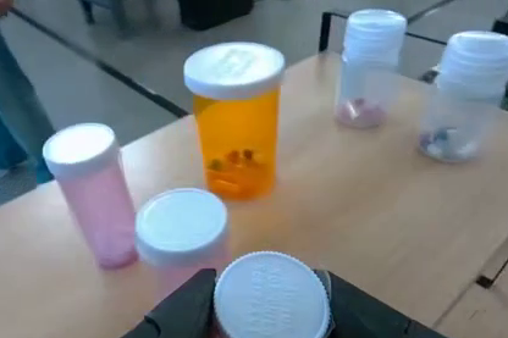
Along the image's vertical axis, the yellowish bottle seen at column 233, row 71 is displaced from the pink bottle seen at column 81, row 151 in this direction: up.
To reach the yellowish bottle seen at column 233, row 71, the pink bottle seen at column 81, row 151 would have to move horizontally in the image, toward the right.
